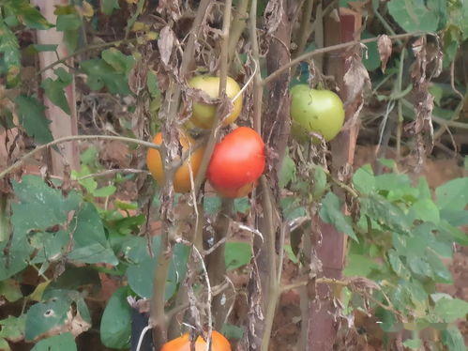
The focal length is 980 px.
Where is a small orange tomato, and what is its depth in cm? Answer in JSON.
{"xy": [182, 170], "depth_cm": 92.6}
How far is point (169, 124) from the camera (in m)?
0.890
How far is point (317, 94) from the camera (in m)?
1.039
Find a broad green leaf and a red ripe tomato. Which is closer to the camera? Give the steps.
Broad green leaf: at (55, 312), depth ≈ 131.8 cm
Red ripe tomato: at (237, 162), depth ≈ 91.5 cm
Depths: 91.5 < 131.8
Closer: red ripe tomato
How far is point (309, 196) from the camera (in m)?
1.084
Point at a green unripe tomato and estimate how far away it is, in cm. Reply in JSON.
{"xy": [315, 112], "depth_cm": 103.1}
